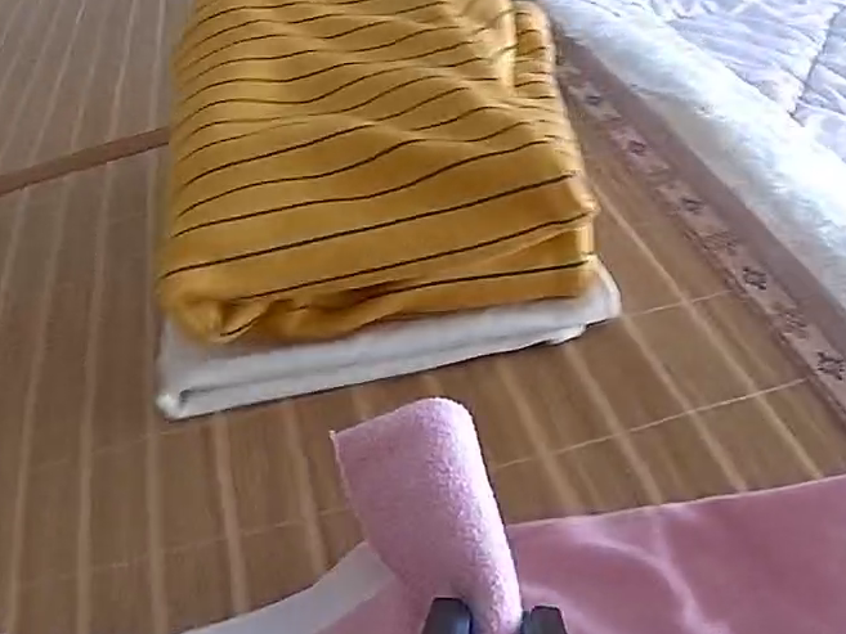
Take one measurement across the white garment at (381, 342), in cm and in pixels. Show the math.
Actual span ~ 18.0 cm
Endpoints: (156, 372), (618, 311)
Span in the image = sqrt((618 - 156)**2 + (372 - 311)**2) = 466 px
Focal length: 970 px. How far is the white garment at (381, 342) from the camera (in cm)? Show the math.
Distance = focal length * actual span / span in the image = 970 * 18.0 / 466 = 37.5 cm
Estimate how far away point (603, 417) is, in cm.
33.9
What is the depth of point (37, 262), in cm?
44.7
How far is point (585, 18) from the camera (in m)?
0.591
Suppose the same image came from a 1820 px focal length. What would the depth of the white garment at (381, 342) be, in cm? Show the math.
Distance = focal length * actual span / span in the image = 1820 * 18.0 / 466 = 70.3 cm
